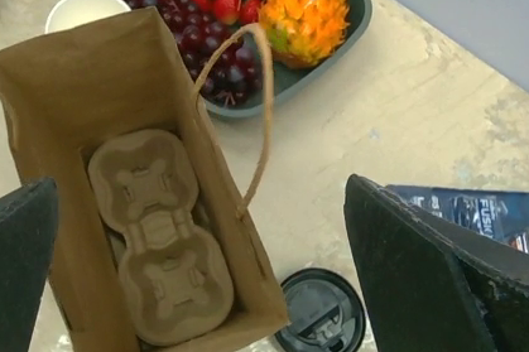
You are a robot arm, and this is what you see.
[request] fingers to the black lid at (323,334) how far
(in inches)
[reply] 16.0 in
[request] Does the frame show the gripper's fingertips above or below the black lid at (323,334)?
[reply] above
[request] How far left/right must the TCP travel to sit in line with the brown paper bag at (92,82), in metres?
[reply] left 0.094 m
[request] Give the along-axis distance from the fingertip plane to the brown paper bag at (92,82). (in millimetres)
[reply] 215 mm
